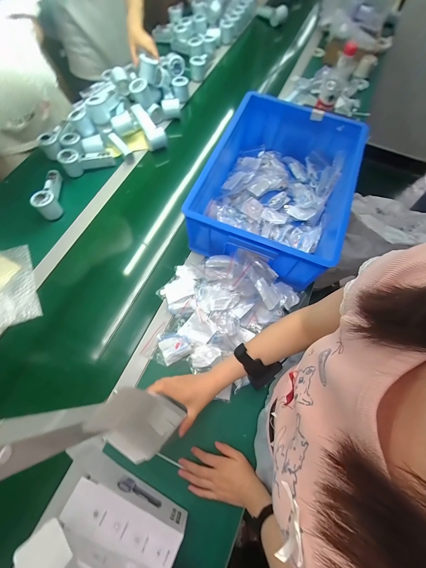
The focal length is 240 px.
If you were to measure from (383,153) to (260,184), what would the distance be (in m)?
1.885

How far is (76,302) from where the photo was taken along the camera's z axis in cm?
92.2

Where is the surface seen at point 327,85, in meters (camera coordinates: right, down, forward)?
(0.386, -0.670, 0.817)

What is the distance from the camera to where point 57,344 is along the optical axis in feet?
2.730

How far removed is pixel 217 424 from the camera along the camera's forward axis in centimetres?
51.8

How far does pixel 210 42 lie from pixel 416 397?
1.361 meters

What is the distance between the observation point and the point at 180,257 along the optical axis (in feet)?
2.194

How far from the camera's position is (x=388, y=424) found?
5.95 inches

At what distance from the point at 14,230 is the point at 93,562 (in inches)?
33.42

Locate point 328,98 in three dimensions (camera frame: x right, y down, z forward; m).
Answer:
(0.385, -0.616, 0.803)

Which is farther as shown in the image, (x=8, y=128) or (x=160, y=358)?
(x=8, y=128)

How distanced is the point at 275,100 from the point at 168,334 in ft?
2.301

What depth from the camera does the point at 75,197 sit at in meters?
0.793

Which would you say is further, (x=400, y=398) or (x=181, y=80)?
(x=181, y=80)

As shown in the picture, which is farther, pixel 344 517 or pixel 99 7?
pixel 99 7

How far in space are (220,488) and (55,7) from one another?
1545 millimetres

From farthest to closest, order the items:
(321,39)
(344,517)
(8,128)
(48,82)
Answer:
(321,39) → (8,128) → (48,82) → (344,517)

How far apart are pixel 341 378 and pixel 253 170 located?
676mm

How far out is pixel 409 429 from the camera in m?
0.146

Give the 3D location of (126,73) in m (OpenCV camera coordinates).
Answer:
(-0.284, -0.692, 0.795)

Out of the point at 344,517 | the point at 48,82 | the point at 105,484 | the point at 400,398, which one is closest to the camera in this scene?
the point at 344,517

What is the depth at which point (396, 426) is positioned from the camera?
0.489 feet

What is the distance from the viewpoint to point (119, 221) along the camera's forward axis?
100.4 cm
